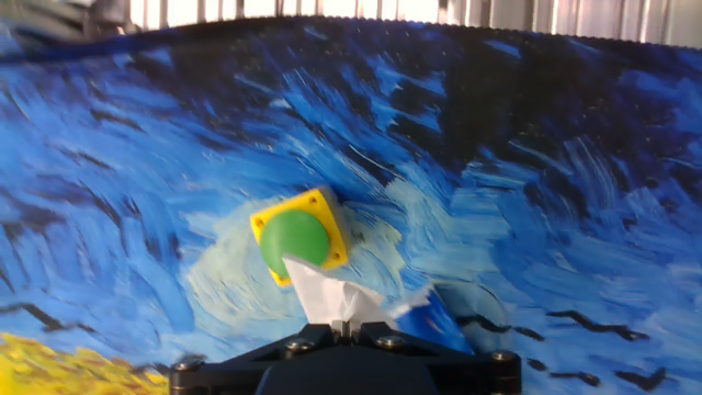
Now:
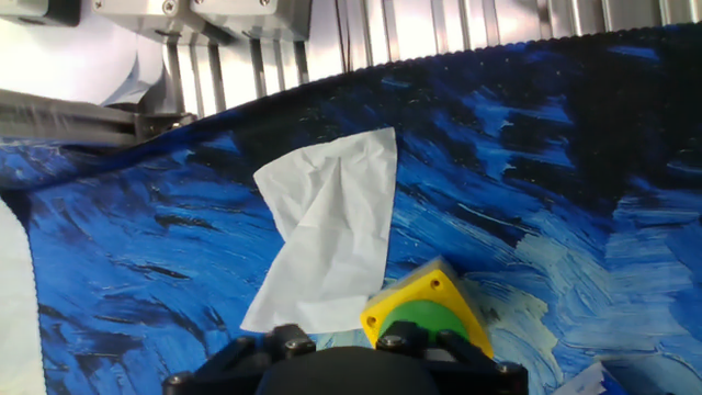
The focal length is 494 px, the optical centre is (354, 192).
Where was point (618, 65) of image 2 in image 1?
[489, 56]
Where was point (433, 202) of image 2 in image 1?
[330, 140]
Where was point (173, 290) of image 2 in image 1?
[98, 177]
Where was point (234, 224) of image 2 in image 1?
[160, 129]
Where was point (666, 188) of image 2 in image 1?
[504, 159]
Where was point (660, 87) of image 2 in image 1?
[517, 80]
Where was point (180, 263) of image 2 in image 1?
[107, 155]
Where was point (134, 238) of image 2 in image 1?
[68, 126]
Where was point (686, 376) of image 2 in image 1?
[491, 303]
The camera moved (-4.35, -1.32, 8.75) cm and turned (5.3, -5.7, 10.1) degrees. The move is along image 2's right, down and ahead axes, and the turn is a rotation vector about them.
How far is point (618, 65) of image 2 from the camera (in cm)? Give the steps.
Same point in image 1: (489, 56)
Lens distortion: small
With the camera's turn undone = (489, 56) rotated by (-5.3, 5.7, -10.1) degrees = (517, 75)
Shift in x = 517 - 618 = -101 px
Pixels from centre = 517 - 354 = 163 px
Depth = (focal length × move right - pixels from centre × move ahead) / shift = (494 × (-4.35) - 163 × 8.75) / (-101) = (-2148.9 - 1426.25) / (-101) = -3575.15 / (-101) = 35.4 cm
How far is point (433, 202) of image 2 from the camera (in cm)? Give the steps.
Same point in image 1: (330, 140)
Lens distortion: small
With the camera's turn undone = (330, 140) rotated by (-5.3, 5.7, -10.1) degrees = (374, 186)
Shift in x = 374 - 433 = -59 px
Pixels from centre = 374 - 354 = 20 px
Depth = (focal length × move right - pixels from centre × move ahead) / shift = (494 × (-4.35) - 20 × 8.75) / (-59) = (-2148.9 - 175) / (-59) = -2323.9 / (-59) = 39.4 cm
